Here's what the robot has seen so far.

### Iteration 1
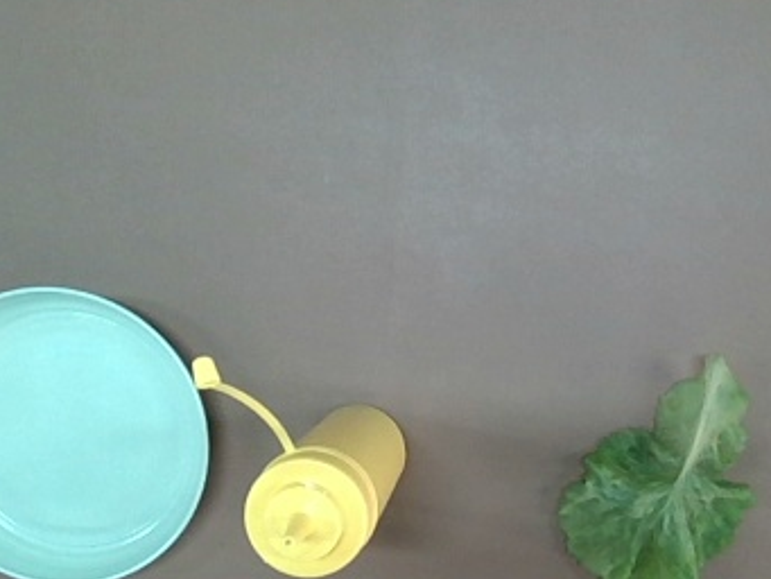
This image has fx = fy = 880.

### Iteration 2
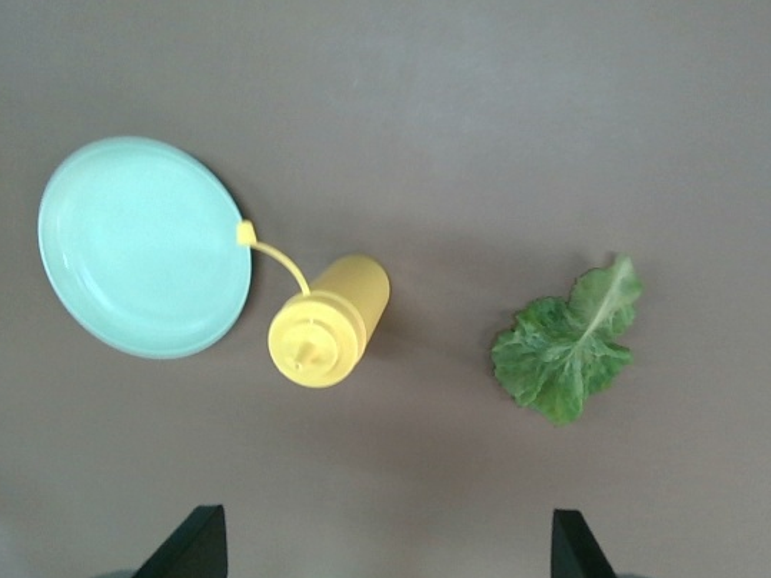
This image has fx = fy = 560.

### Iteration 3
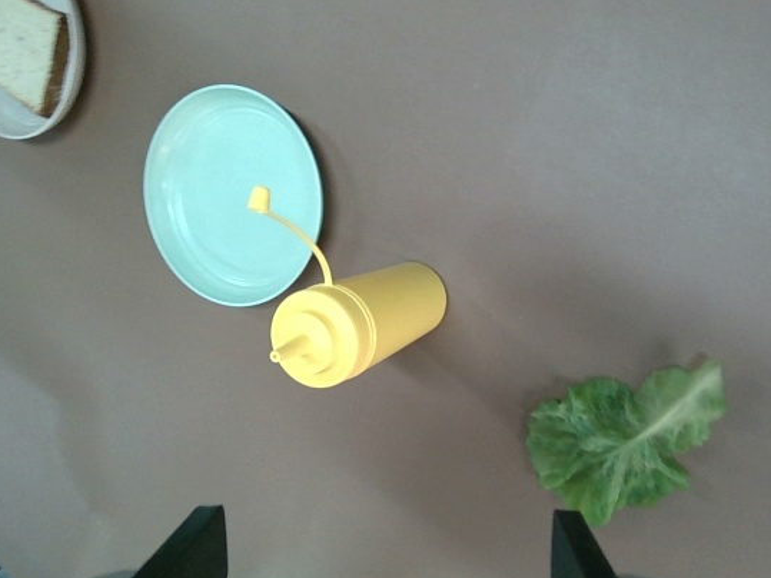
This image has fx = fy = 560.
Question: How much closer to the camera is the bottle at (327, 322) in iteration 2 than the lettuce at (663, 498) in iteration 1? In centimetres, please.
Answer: 21.5 cm

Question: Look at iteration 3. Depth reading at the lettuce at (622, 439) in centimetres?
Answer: Approximately 42.9 cm

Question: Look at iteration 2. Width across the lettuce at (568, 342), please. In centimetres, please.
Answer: Approximately 10.5 cm

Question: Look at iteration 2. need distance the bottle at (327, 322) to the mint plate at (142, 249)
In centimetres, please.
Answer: Approximately 27.0 cm

